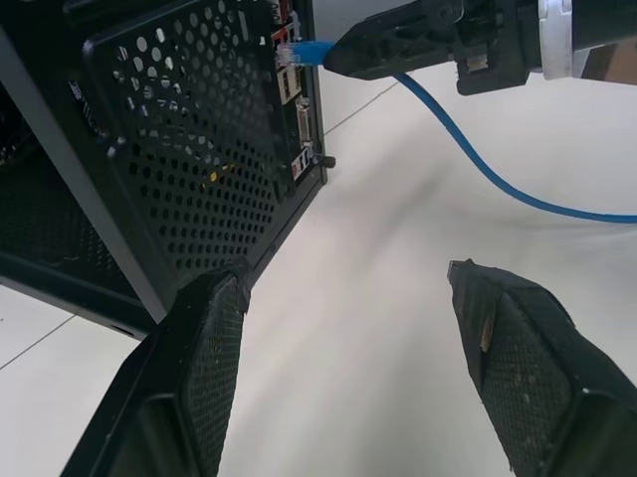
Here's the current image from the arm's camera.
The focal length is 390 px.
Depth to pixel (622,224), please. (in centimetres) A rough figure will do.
Relative to the camera, pixel (622,224) sits at a depth of 26 cm.
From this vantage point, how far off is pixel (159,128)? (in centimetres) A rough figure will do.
Pixel (159,128) appears at a camera distance of 16 cm.
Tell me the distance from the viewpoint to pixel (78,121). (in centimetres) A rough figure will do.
The camera sees pixel (78,121) at a depth of 13 cm.
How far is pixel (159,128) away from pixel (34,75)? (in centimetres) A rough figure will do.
Measured point to point, pixel (159,128) and pixel (34,75) are 5 cm apart.
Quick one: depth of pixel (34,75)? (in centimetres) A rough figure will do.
The z-distance from the camera to pixel (34,75) is 12 cm.
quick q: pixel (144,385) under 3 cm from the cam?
No.
